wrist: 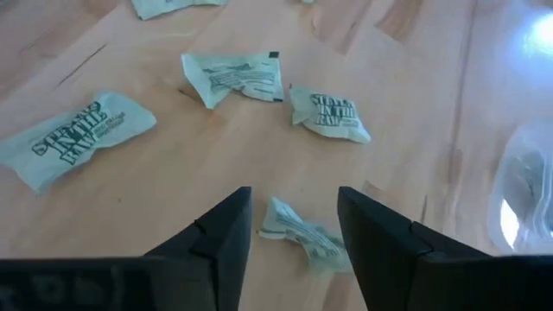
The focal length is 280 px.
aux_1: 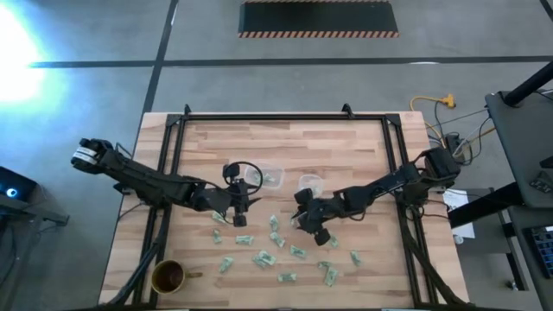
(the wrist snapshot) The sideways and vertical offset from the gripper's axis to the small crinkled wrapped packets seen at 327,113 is 2.0 centimetres right and 2.0 centimetres up.
